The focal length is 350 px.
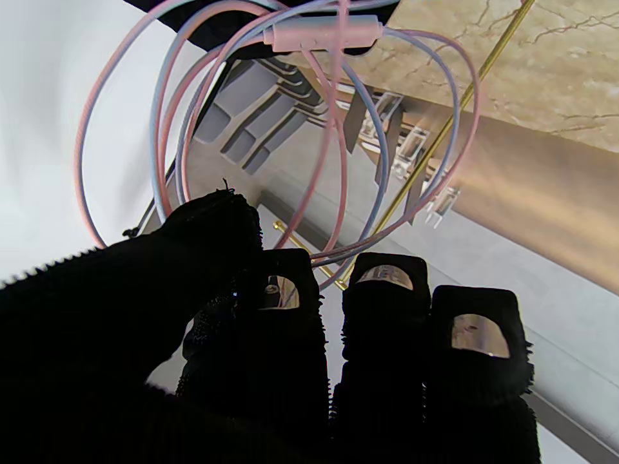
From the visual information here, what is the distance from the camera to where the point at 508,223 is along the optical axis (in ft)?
1.619

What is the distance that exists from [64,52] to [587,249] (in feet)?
5.339

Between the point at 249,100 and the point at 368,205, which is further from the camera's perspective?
the point at 249,100

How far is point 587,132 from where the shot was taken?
397 mm

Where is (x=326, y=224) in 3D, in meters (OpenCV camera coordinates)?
(0.033, -0.014, 0.694)

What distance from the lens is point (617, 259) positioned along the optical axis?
0.412 m

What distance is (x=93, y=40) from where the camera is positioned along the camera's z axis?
1296 millimetres

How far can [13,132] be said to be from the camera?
1304 millimetres

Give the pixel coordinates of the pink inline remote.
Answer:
(324, 33)

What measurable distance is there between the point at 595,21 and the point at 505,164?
259 millimetres

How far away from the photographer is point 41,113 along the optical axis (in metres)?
1.323

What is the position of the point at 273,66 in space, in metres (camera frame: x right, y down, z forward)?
(-0.093, -0.418, 0.904)

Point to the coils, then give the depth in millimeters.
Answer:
(256, 129), 927 millimeters

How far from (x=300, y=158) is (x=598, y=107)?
537mm

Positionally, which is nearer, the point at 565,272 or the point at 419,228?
the point at 565,272

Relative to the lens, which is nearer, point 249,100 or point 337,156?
point 337,156

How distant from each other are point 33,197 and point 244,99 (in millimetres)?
1152

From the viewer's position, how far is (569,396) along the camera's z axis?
41.6 centimetres

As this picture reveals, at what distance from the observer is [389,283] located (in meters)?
0.097
